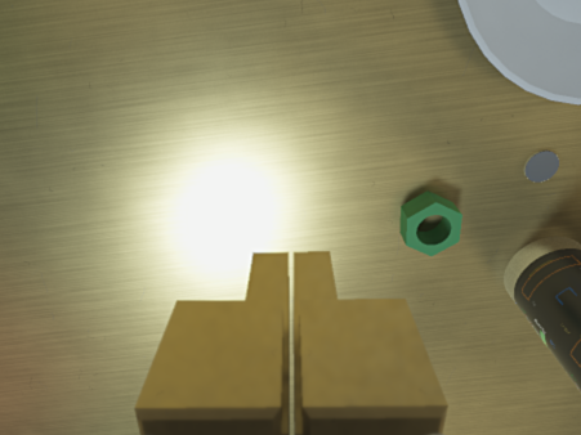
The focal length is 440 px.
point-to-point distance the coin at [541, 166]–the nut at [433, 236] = 0.07 metres
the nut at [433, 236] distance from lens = 0.27 metres
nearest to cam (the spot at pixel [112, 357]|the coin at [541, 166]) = the coin at [541, 166]
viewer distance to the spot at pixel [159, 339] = 0.32 metres
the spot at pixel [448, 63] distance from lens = 0.23 metres
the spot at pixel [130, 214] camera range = 0.27 metres
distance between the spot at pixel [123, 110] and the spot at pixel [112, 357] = 0.19 metres
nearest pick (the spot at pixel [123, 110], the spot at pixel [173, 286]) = the spot at pixel [123, 110]
